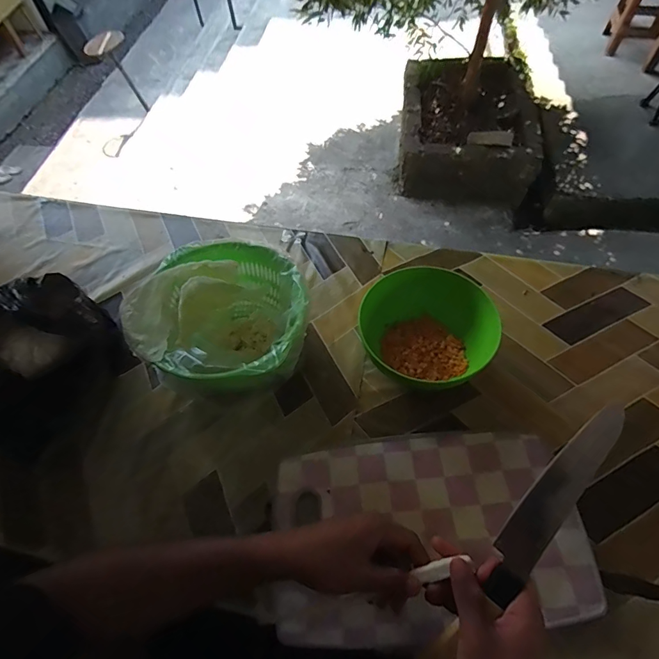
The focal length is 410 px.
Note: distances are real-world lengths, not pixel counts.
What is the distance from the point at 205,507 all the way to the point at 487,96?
251.6 centimetres

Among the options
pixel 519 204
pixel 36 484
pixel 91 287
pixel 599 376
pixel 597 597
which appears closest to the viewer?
pixel 597 597

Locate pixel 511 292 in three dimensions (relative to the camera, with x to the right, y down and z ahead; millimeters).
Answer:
(301, -62, 678)

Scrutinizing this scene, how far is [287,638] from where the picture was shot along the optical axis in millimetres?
430

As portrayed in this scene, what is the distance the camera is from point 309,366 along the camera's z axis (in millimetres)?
619

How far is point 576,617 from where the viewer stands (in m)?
0.427

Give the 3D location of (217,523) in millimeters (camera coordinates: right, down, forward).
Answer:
(-137, 238, 502)

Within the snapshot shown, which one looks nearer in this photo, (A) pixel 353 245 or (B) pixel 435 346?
(B) pixel 435 346

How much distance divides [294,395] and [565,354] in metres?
0.409

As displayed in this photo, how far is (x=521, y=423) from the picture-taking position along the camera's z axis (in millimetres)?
562

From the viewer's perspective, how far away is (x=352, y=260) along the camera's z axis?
28.82 inches

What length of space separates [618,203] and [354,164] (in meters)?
1.399

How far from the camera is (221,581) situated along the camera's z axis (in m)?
0.386

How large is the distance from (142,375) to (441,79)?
260.6 cm

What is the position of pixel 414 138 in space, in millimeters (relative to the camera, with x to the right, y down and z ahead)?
(440, -990, 2126)

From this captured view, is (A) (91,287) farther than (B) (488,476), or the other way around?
(A) (91,287)

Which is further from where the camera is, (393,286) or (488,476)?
(393,286)

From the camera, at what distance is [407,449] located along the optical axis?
0.535 m

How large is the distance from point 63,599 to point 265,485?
226mm

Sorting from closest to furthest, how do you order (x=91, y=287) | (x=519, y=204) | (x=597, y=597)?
(x=597, y=597)
(x=91, y=287)
(x=519, y=204)

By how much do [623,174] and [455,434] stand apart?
2.427m

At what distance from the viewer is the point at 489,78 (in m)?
2.278

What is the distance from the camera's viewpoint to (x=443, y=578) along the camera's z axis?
370mm
